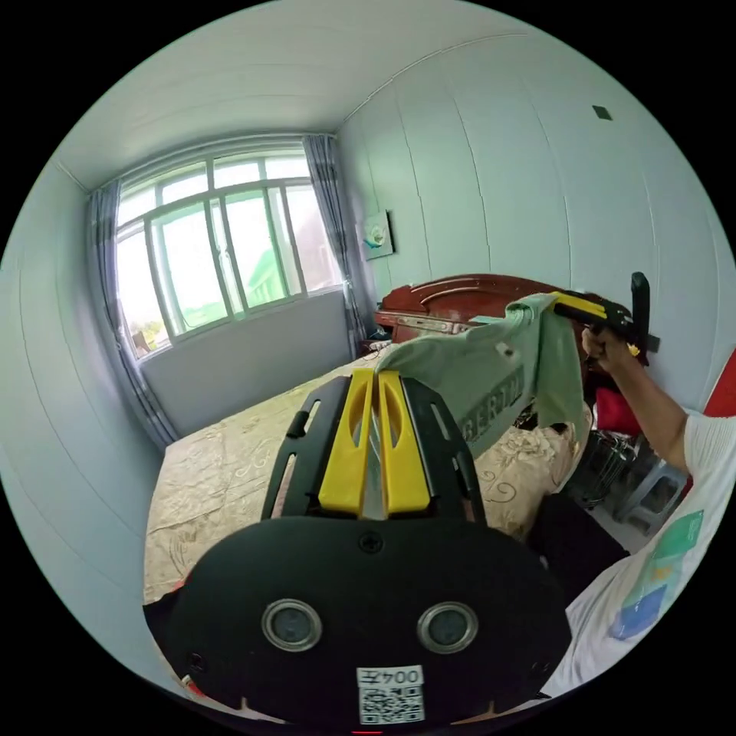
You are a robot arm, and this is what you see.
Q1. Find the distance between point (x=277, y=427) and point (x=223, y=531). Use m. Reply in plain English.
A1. Around 0.77 m, point to point.

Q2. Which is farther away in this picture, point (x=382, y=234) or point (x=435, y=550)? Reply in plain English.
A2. That would be point (x=382, y=234).

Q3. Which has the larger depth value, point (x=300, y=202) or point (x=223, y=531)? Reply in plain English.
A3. The farther one is point (x=300, y=202).

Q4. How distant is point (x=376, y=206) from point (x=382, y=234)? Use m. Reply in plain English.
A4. approx 0.33 m

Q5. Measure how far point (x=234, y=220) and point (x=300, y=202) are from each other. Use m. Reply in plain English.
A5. Close to 0.82 m.

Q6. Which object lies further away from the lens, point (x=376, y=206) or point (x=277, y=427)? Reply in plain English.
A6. Farther: point (x=376, y=206)

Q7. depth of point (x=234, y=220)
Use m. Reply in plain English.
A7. The camera is 1.71 m from point (x=234, y=220).

